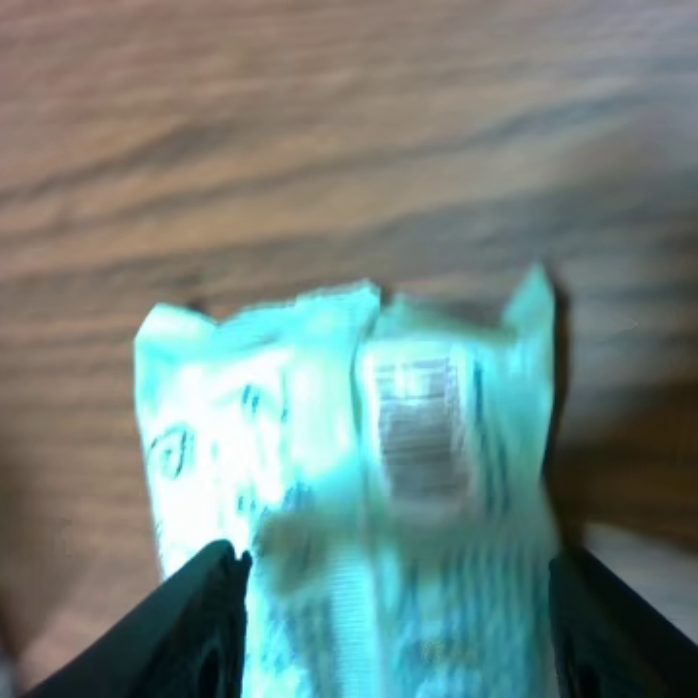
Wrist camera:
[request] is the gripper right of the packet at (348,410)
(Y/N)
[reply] Y
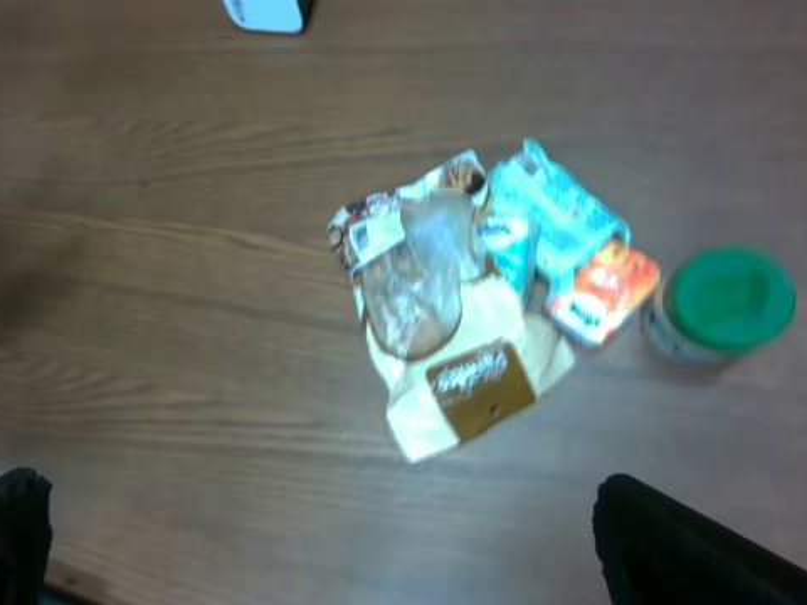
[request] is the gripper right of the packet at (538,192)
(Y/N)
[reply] N
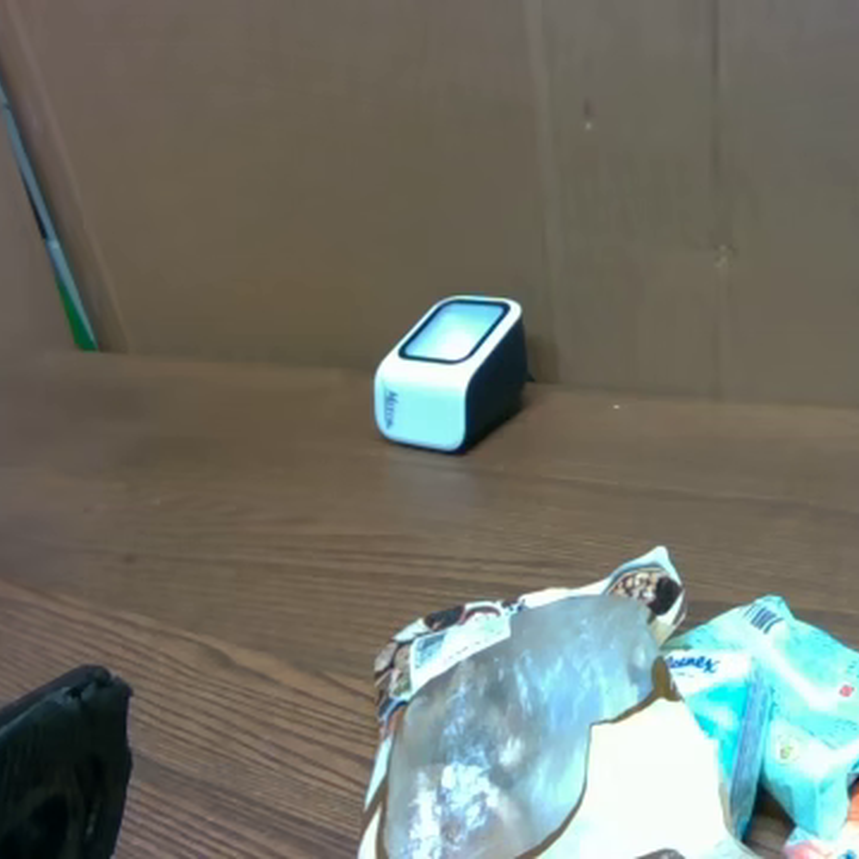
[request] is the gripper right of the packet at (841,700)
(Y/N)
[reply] N
